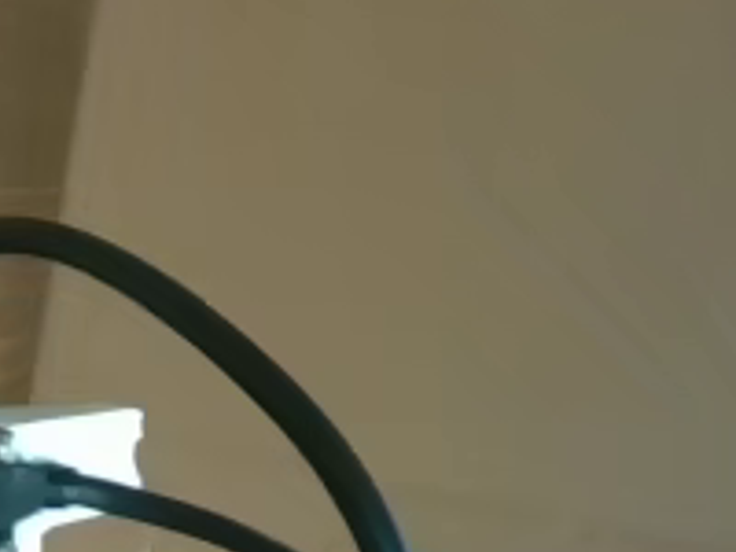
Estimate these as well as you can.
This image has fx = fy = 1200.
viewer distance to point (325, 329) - 32.8 inches
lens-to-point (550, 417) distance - 31.7 inches
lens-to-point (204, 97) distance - 32.8 inches
